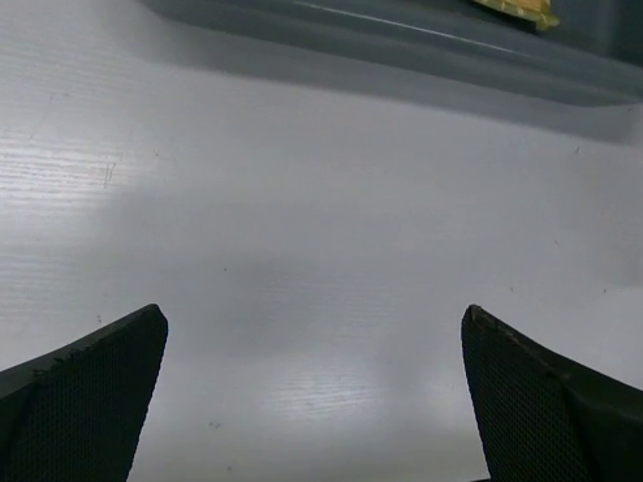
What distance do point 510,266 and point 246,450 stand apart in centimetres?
30.0

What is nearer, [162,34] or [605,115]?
[162,34]

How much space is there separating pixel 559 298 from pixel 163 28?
1.468ft

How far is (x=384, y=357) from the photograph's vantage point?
454 mm

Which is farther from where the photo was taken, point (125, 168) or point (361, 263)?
point (361, 263)

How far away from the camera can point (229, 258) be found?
1.303 ft

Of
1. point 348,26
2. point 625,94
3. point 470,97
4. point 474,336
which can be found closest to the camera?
point 474,336

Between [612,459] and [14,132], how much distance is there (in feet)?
1.238

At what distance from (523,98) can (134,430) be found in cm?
47.4

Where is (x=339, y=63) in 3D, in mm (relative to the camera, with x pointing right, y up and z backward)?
(14, 144, -418)

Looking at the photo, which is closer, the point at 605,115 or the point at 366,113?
the point at 366,113

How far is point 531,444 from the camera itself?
0.308 feet

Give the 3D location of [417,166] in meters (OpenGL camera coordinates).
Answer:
(0.085, 0.066, -0.452)

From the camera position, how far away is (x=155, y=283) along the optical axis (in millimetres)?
378

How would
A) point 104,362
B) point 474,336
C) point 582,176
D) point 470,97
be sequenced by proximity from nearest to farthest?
point 104,362 → point 474,336 → point 470,97 → point 582,176

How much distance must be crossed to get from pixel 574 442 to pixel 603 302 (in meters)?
0.546

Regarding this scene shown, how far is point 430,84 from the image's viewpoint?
45.1 centimetres

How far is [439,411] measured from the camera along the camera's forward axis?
48.1 cm

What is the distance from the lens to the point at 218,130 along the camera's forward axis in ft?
1.269

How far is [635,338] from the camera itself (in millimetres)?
574

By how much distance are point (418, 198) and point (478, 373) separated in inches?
13.32

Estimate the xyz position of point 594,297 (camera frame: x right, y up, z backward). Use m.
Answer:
(0.296, -0.062, -0.545)

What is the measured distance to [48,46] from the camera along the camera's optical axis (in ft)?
1.125
